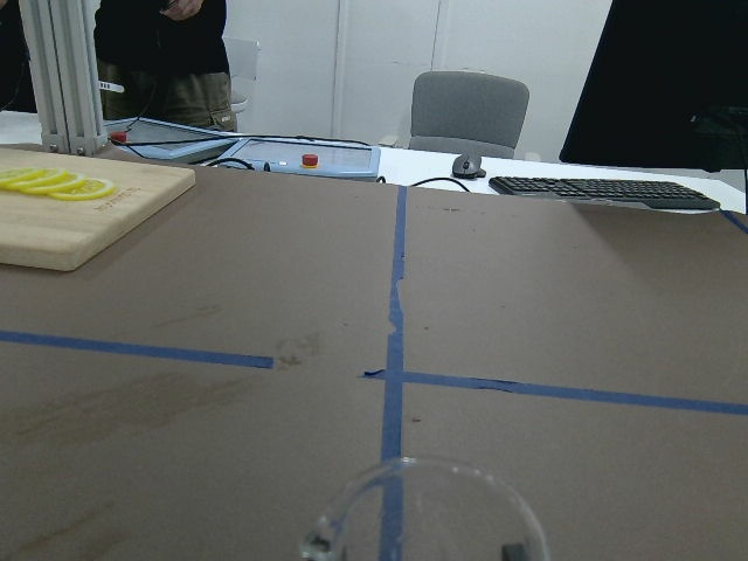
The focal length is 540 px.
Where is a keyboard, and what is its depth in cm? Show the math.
Position in the image: (669, 195)
Opposite edges: (492, 188), (705, 196)
Size in pixels = sqrt((705 - 492)^2 + (196 - 188)^2) = 213 px
Real size: about 43.8 cm
Depth = focal length * real size / size in pixels = 540 * 43.8 / 213 = 111.0 cm
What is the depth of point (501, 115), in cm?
204.2
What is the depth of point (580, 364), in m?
0.35
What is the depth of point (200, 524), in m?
0.21
